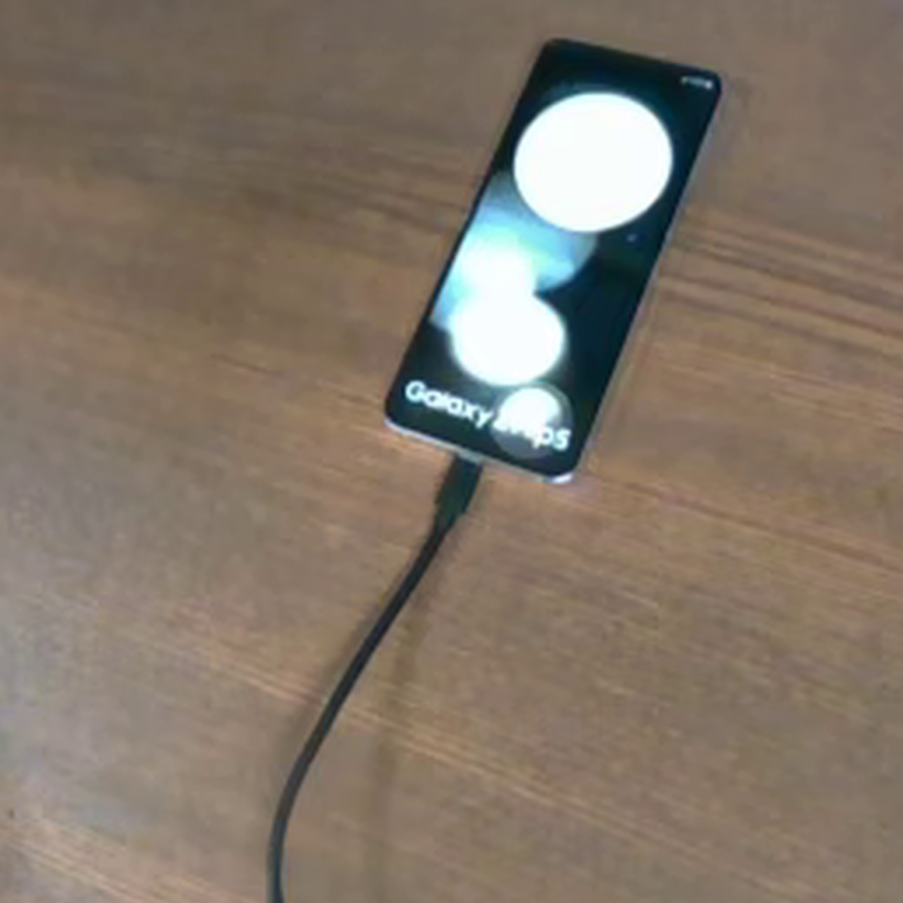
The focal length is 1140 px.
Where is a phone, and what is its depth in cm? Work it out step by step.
Pixel: (509, 369)
Edge pixels: (470, 217), (646, 287)
Size in the image = sqrt((646 - 470)^2 + (287 - 217)^2) = 189 px
Actual size: about 7.0 cm
Depth = focal length * actual size / size in the image = 1140 * 7.0 / 189 = 42.2 cm
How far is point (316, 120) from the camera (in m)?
0.45
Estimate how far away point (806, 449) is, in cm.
37.0
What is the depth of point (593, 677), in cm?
35.8
